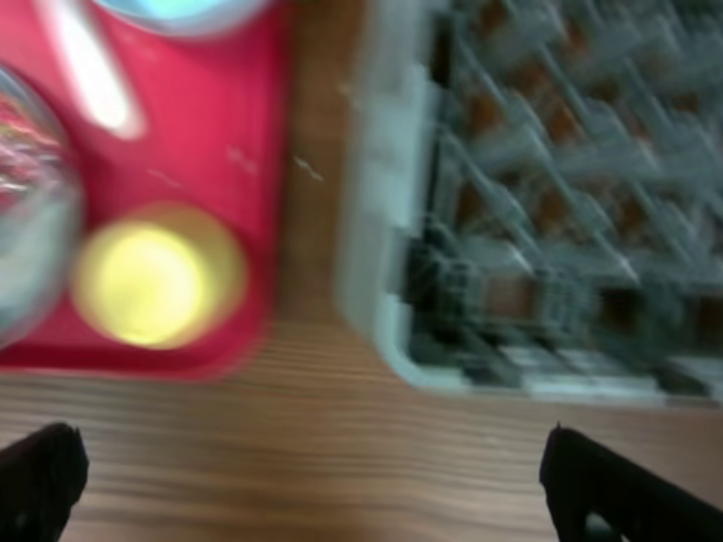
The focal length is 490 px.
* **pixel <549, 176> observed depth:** 31.2 cm
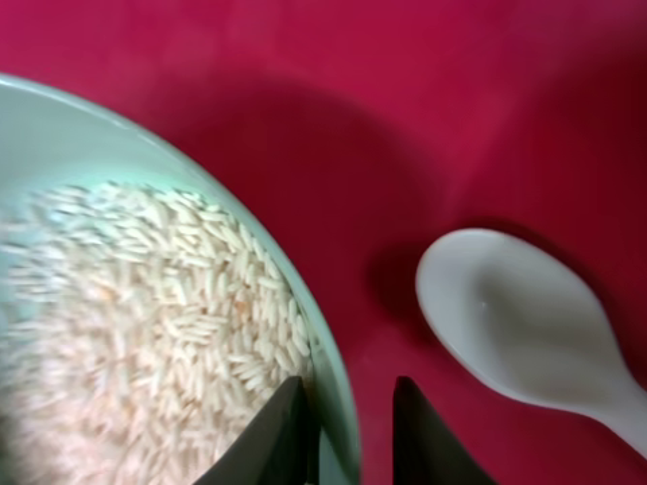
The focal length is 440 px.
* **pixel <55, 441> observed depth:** 11.9 cm
